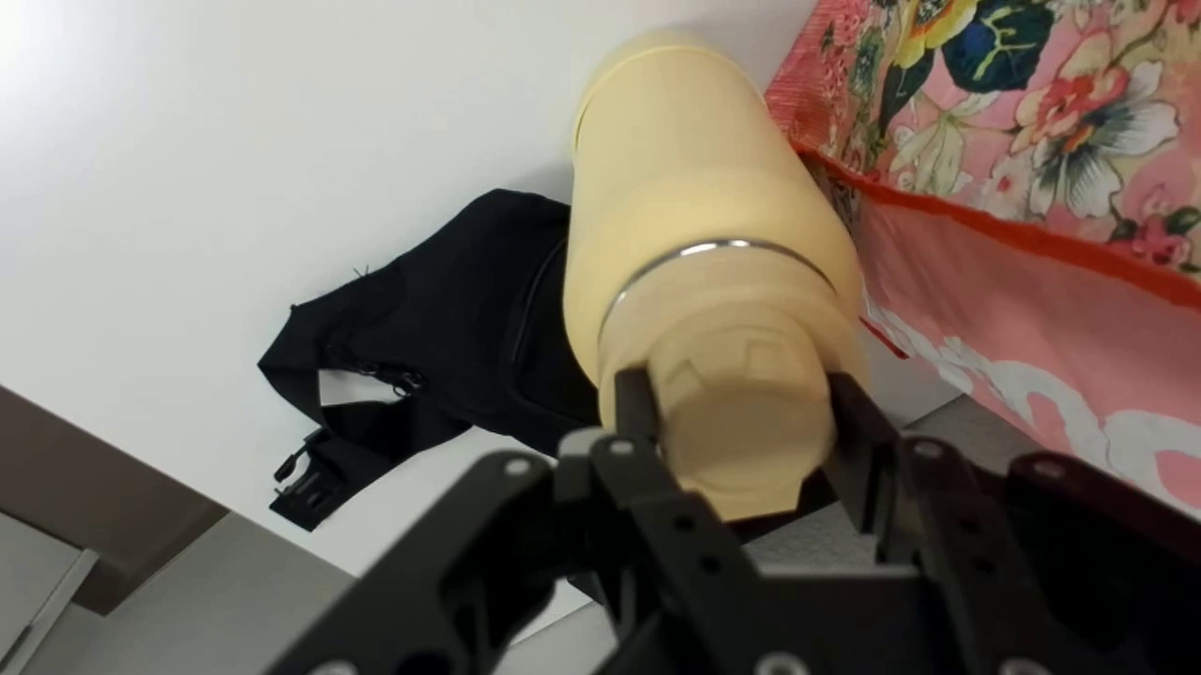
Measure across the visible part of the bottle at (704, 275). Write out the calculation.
Actual size ≈ 8.6 cm
Endpoints: (565, 283), (858, 267)
Size in pixels = sqrt((858 - 565)^2 + (283 - 267)^2) = 293 px
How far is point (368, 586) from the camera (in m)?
0.09
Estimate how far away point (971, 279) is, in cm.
22.2
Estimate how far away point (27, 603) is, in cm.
170.1
